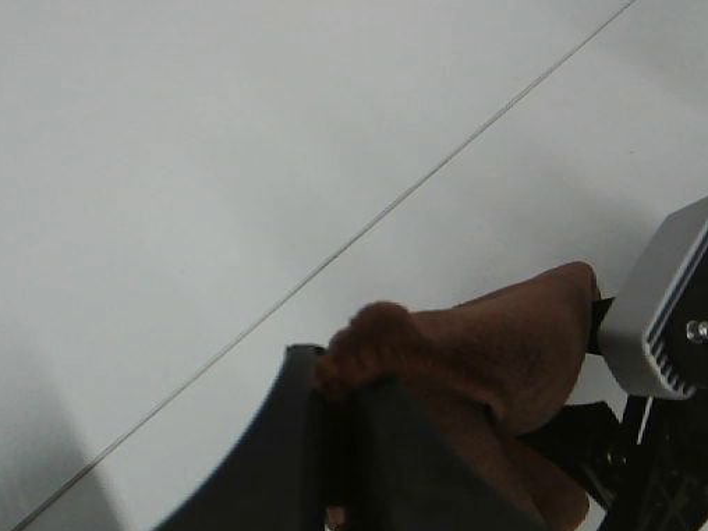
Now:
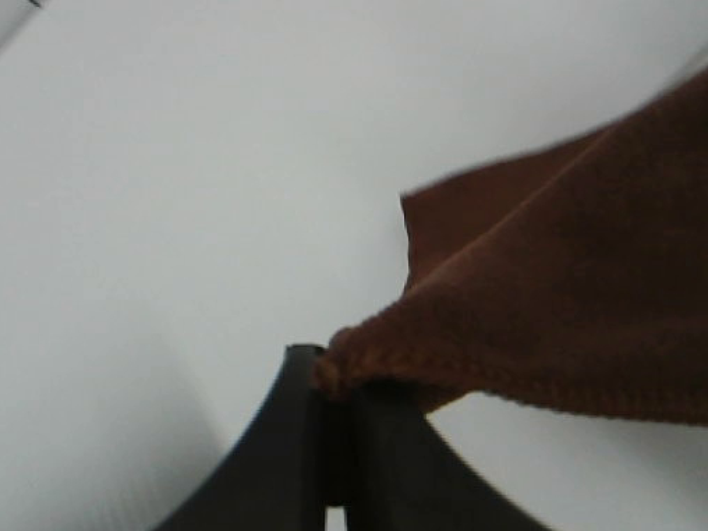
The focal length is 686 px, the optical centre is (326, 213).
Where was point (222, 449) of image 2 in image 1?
[71, 433]
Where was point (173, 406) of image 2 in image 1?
[29, 398]
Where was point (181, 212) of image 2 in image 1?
[49, 234]
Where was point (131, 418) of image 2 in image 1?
out of view
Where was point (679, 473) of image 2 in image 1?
hidden
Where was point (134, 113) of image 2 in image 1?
[10, 143]
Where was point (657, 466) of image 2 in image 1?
hidden
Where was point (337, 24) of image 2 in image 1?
[201, 94]
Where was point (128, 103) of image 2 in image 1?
[4, 134]
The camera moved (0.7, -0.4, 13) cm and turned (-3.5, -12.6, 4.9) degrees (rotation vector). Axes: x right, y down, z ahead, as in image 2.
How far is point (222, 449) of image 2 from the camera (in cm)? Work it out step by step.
Same point in image 1: (71, 433)
Lens distortion: small
Without the rotation = (71, 433) rotated by (3.5, 12.6, -4.9) degrees = (251, 391)
Shift in y = 391 − 449 = -58 px
Pixels from centre = 391 − 213 = 178 px
Depth = (focal length × move down − pixels from centre × move ahead) / shift = (686 × (-0.4) − 178 × 13) / (-58) = (-274.4 − 2314) / (-58) = -2588.4 / (-58) = 44.6 cm
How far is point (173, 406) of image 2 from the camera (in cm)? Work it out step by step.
Same point in image 1: (29, 398)
Lens distortion: small
Without the rotation = (29, 398) rotated by (3.5, 12.6, -4.9) degrees = (211, 360)
Shift in y = 360 − 406 = -46 px
Pixels from centre = 360 − 213 = 147 px
Depth = (focal length × move down − pixels from centre × move ahead) / shift = (686 × (-0.4) − 147 × 13) / (-46) = (-274.4 − 1911) / (-46) = -2185.4 / (-46) = 47.5 cm
